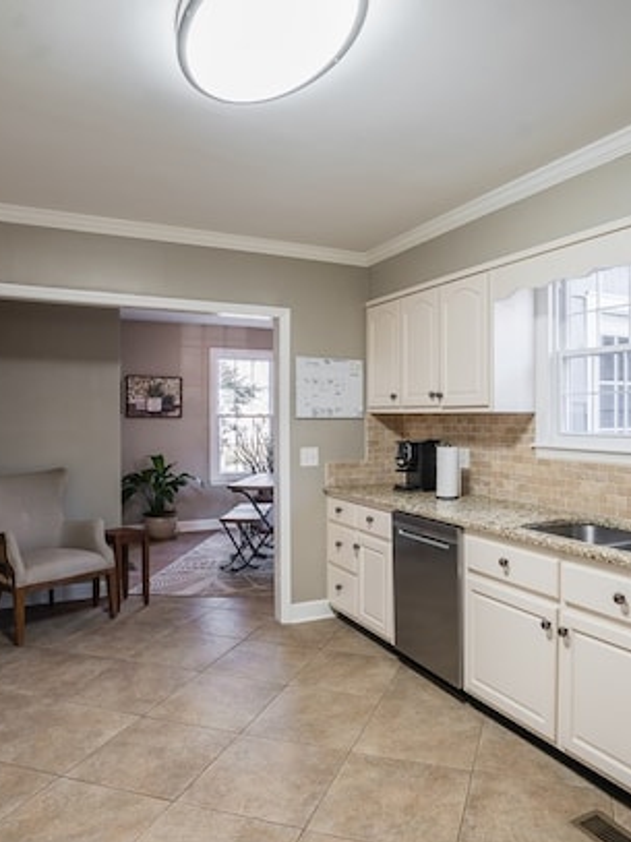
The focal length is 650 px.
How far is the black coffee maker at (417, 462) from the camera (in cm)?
404.3
